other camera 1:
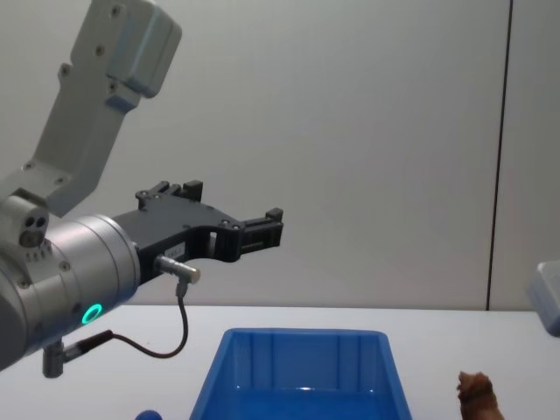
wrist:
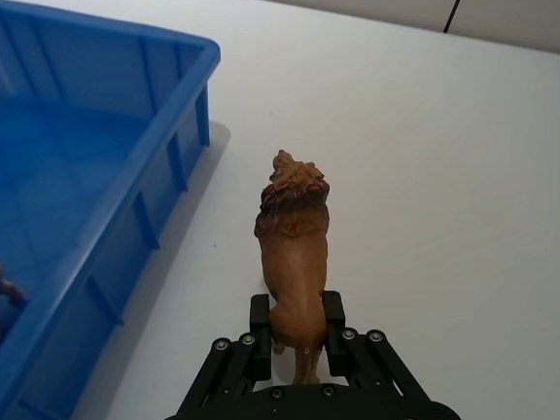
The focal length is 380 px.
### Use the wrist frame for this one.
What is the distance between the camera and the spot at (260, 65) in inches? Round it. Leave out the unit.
15

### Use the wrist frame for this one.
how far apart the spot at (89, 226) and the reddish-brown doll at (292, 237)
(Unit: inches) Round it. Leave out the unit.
3

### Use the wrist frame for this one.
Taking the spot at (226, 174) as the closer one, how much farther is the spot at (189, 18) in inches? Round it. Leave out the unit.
5

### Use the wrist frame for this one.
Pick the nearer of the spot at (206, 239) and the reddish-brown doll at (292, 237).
reddish-brown doll at (292, 237)

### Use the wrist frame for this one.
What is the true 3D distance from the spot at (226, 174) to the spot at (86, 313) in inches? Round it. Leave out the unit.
6

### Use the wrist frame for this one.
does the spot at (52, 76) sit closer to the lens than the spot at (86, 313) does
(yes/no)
no

